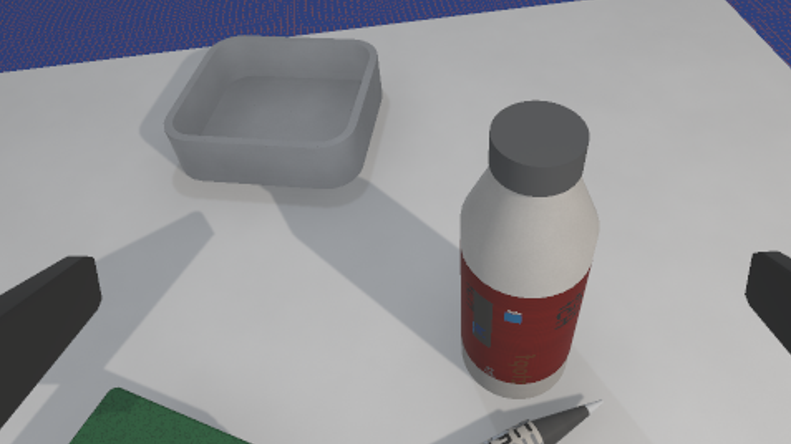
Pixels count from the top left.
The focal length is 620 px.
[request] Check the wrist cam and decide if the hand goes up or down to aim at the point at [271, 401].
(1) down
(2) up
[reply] 1
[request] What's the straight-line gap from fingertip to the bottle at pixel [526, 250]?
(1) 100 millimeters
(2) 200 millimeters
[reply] 1
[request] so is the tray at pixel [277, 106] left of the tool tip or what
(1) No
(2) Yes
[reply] 2
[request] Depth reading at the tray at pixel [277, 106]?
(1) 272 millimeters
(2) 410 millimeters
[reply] 2
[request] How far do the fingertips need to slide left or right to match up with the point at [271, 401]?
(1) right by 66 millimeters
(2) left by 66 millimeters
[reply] 2
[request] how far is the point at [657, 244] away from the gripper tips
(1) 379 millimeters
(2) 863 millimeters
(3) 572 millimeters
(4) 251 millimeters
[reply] 4
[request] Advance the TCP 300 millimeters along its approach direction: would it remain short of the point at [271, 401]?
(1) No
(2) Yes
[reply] 1
